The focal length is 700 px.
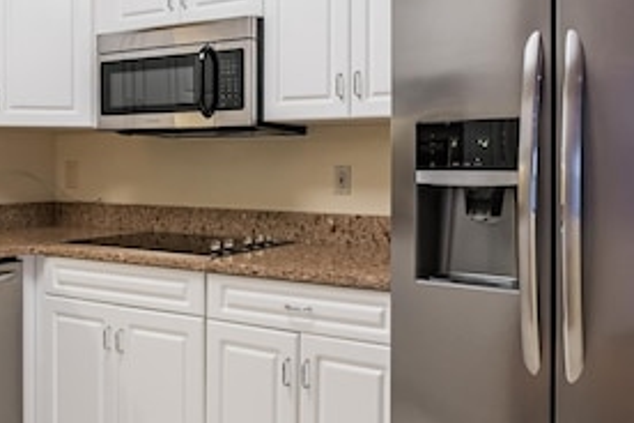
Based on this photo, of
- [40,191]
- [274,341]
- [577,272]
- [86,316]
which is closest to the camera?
[577,272]

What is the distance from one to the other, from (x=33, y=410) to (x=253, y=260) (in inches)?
46.2

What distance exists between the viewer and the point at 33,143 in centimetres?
356

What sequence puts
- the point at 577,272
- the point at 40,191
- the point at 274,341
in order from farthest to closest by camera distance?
the point at 40,191 > the point at 274,341 > the point at 577,272

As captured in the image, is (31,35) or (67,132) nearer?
(31,35)

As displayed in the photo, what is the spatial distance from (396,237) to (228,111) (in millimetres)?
1069

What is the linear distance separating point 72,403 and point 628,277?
208 centimetres

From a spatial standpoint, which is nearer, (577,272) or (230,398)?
(577,272)

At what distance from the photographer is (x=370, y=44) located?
7.67ft

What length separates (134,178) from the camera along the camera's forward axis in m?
3.38

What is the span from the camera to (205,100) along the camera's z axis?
2.60 metres

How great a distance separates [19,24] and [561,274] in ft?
8.07

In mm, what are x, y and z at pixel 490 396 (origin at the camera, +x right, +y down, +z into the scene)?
(401, 426, 1647)

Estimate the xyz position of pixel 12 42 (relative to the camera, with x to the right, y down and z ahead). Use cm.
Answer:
(-130, -72, 290)

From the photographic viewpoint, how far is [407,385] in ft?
5.81

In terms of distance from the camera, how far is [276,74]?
8.31 feet

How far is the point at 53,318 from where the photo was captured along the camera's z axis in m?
2.70

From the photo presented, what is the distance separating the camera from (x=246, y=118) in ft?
8.38

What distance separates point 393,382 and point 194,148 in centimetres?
176

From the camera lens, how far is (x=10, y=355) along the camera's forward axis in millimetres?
2657

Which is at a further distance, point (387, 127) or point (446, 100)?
point (387, 127)

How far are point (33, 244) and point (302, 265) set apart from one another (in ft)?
3.91

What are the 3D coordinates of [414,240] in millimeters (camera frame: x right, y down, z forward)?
(242, 69, 1748)
